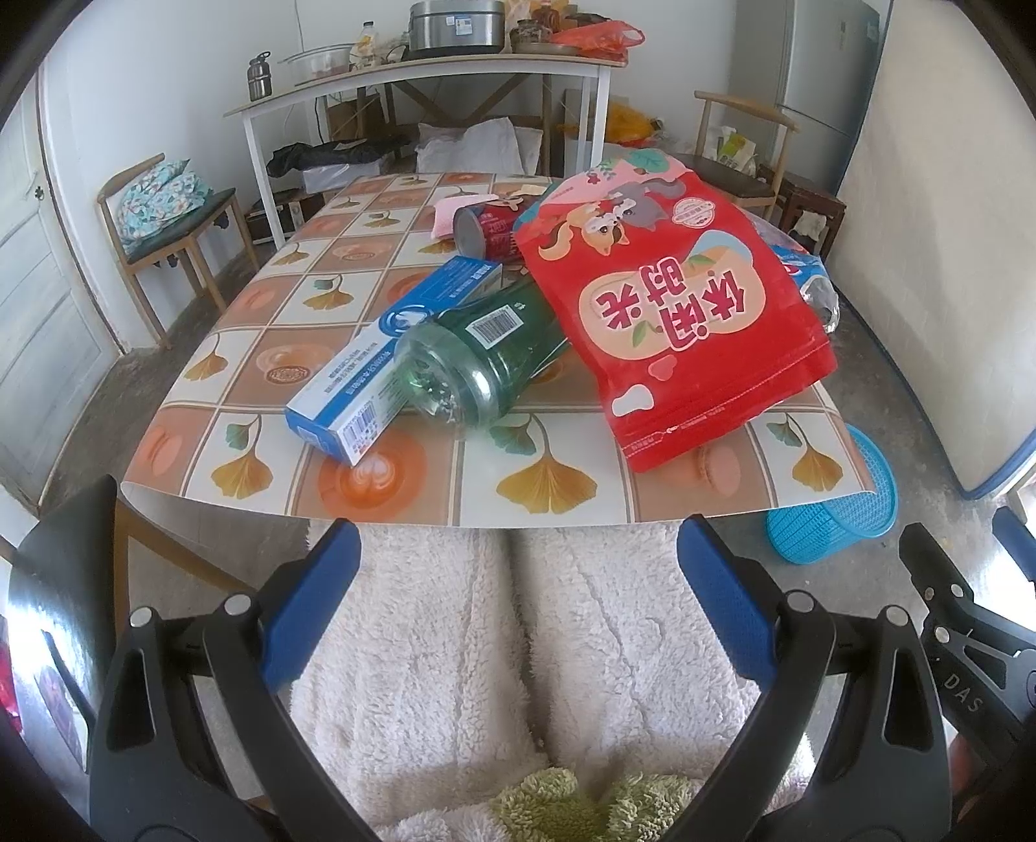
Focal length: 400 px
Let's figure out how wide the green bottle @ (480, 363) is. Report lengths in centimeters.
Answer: 6.1 cm or so.
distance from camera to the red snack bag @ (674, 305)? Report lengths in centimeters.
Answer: 19.7 cm.
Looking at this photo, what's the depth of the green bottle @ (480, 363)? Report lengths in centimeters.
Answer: Its depth is about 18.9 cm.
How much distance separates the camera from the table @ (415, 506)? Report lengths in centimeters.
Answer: Depth: 19.8 cm.
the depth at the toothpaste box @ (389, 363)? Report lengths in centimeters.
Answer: The toothpaste box @ (389, 363) sits about 22.1 cm away.
